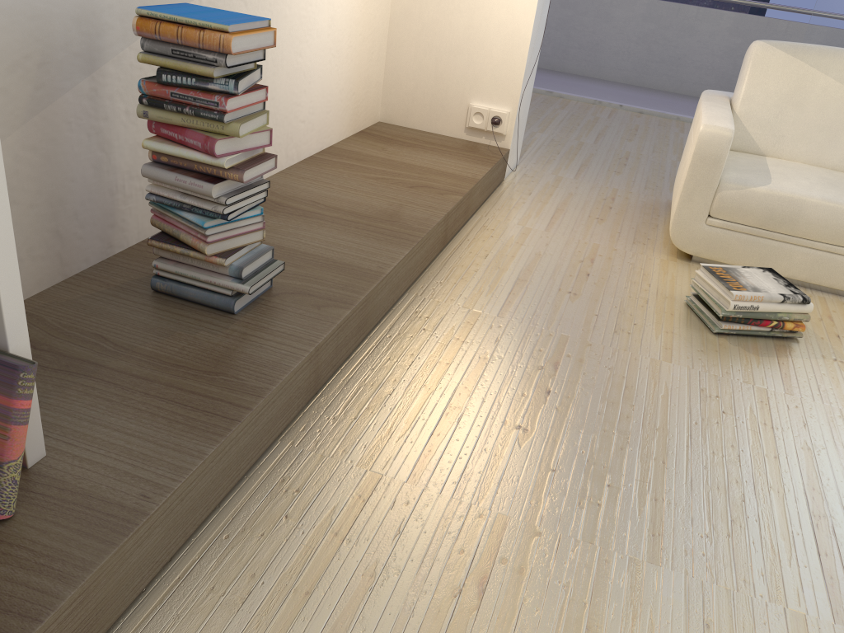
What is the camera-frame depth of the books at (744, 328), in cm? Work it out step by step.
Edge pixels: (686, 296), (802, 337)
True span across the line of sight ≈ 43.8 cm
Apparent span = sqrt((802 - 686)^2 + (337 - 296)^2) = 123 px
Focal length ≈ 730 px
Depth = focal length * true span / apparent span = 730 * 43.8 / 123 = 260.0 cm
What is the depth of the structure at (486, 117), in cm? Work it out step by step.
Edge pixels: (467, 115), (507, 123)
True span across the line of sight ≈ 20.3 cm
Apparent span = sqrt((507 - 467)^2 + (123 - 115)^2) = 41 px
Depth = focal length * true span / apparent span = 730 * 20.3 / 41 = 361.4 cm
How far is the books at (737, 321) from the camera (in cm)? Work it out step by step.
Edge pixels: (686, 298), (803, 331)
True span across the line of sight ≈ 43.2 cm
Apparent span = sqrt((803 - 686)^2 + (331 - 298)^2) = 122 px
Depth = focal length * true span / apparent span = 730 * 43.2 / 122 = 258.5 cm
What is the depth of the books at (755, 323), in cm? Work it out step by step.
Edge pixels: (719, 319), (805, 327)
True span across the line of sight ≈ 30.5 cm
Apparent span = sqrt((805 - 719)^2 + (327 - 319)^2) = 86 px
Depth = focal length * true span / apparent span = 730 * 30.5 / 86 = 258.9 cm
